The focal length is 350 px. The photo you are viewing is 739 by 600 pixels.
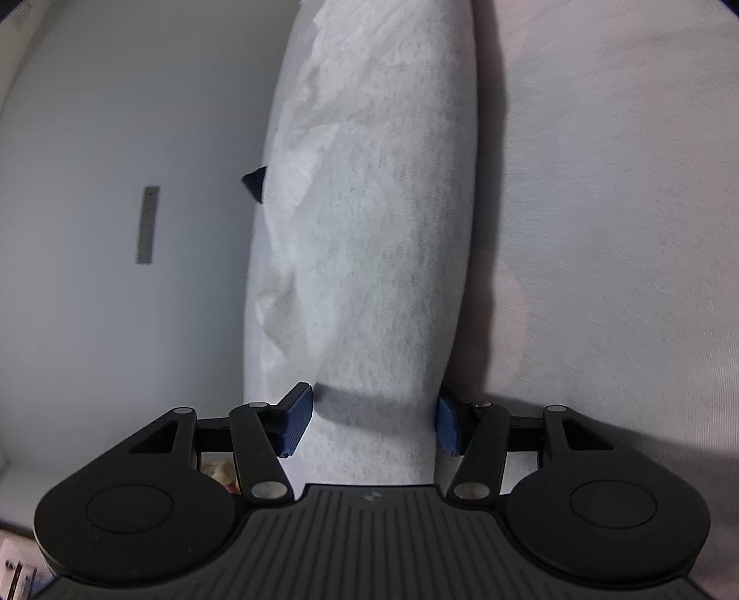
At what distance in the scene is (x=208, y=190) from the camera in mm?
1439

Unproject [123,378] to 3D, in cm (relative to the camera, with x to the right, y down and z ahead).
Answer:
(-127.5, 33.1, 145.5)

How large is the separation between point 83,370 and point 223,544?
2.003m

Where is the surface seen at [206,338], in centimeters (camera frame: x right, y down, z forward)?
(-80.2, 11.7, 157.9)

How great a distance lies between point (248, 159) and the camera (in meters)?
1.467

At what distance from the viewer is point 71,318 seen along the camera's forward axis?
4.244ft

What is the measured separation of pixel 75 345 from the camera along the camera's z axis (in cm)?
132.3

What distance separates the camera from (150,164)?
1.310 m

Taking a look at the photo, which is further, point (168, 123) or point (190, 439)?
point (168, 123)

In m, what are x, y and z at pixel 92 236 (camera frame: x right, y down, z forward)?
(-1.355, -0.383, 1.270)

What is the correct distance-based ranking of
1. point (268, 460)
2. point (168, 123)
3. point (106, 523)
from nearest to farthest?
1. point (106, 523)
2. point (268, 460)
3. point (168, 123)

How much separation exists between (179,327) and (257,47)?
4.914 ft

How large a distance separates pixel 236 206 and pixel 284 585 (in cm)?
167.3

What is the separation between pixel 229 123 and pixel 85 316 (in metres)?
1.200

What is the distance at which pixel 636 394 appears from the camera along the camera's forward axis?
0.076 metres

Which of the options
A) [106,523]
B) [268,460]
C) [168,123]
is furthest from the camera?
[168,123]

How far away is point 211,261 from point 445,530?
5.481 feet

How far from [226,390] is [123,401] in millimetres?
599

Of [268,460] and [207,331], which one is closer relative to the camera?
[268,460]

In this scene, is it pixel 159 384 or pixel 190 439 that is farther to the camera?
pixel 159 384

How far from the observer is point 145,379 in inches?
59.10

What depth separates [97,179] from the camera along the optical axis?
1220 mm

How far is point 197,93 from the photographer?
1.305 meters
